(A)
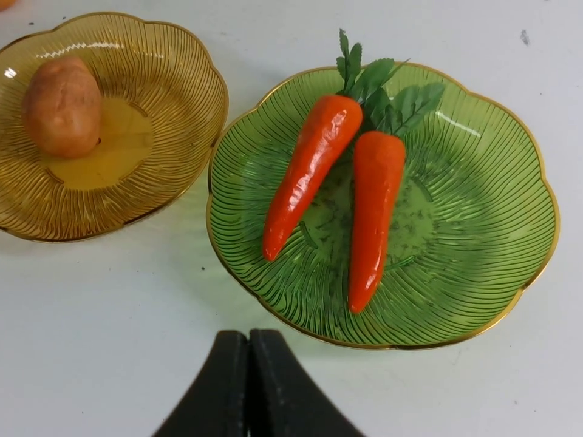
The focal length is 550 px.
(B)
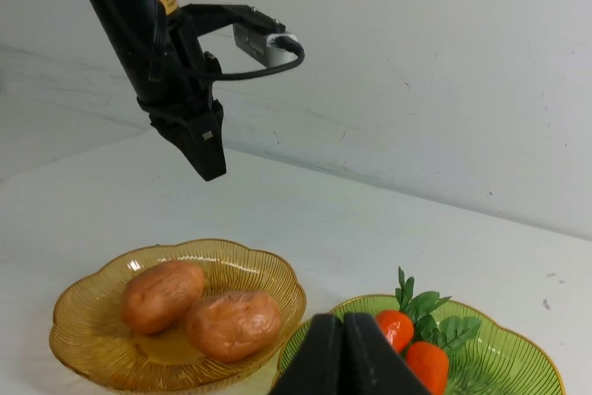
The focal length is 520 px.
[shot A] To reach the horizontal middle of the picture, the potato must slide right.
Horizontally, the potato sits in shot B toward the left.
